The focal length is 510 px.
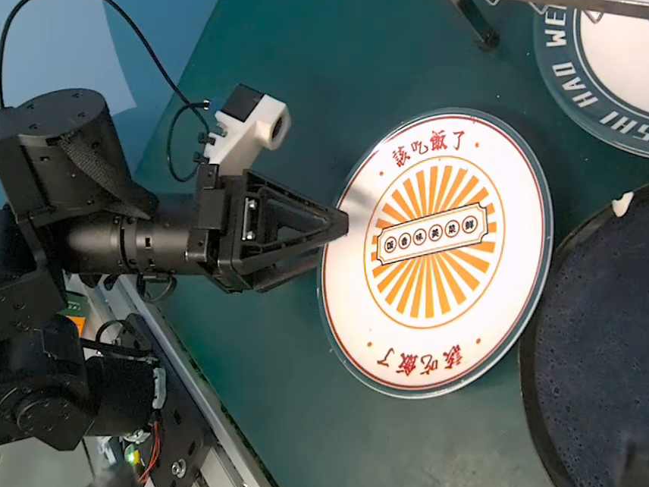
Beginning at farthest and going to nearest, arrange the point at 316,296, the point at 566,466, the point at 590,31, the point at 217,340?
1. the point at 217,340
2. the point at 316,296
3. the point at 590,31
4. the point at 566,466

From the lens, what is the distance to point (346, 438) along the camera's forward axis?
1.195 feet

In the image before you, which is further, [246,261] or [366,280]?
[366,280]

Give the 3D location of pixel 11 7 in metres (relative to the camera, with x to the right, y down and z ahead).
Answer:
(-0.355, -0.255, 0.594)

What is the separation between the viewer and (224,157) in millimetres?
361

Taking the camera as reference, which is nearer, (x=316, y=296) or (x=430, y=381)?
(x=430, y=381)

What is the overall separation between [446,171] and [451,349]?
11.4cm

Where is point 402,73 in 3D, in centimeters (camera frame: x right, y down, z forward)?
(6.5, -13.2, 40.7)

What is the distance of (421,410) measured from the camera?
0.329m

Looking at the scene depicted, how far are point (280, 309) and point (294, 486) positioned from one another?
0.125 metres

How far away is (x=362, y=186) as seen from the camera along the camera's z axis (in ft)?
1.289

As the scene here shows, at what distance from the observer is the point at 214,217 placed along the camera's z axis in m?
0.343

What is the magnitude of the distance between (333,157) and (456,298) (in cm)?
17.4

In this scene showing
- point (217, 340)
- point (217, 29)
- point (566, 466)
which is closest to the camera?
point (566, 466)

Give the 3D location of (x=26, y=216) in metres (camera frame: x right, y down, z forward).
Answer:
(-0.183, -0.018, 0.334)

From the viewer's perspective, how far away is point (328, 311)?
1.271 feet

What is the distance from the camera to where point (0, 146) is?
30.3cm

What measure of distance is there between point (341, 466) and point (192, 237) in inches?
6.94

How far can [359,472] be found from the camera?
1.150 feet

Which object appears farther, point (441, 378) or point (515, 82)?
point (515, 82)

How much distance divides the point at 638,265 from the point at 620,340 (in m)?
0.037

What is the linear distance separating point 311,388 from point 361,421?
0.053 meters

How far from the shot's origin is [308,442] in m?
0.387
